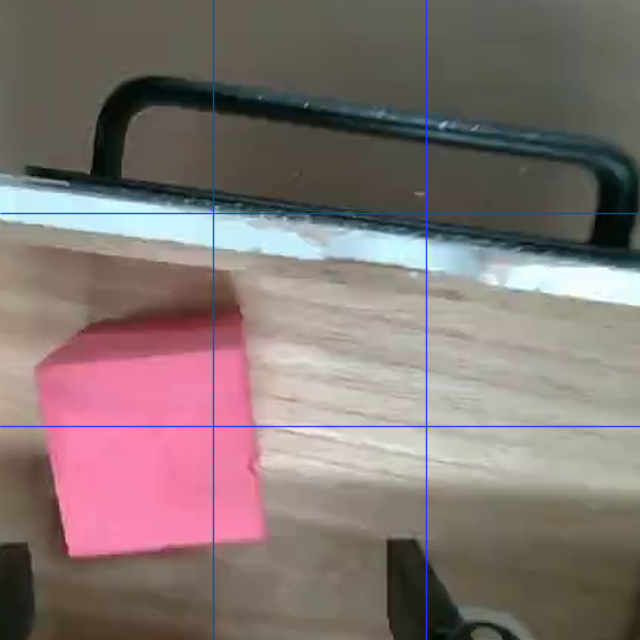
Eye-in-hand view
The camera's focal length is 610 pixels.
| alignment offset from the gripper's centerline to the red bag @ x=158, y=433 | left by 1.6 centimeters and up by 2.6 centimeters |
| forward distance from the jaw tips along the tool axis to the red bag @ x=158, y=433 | 1.1 centimeters |
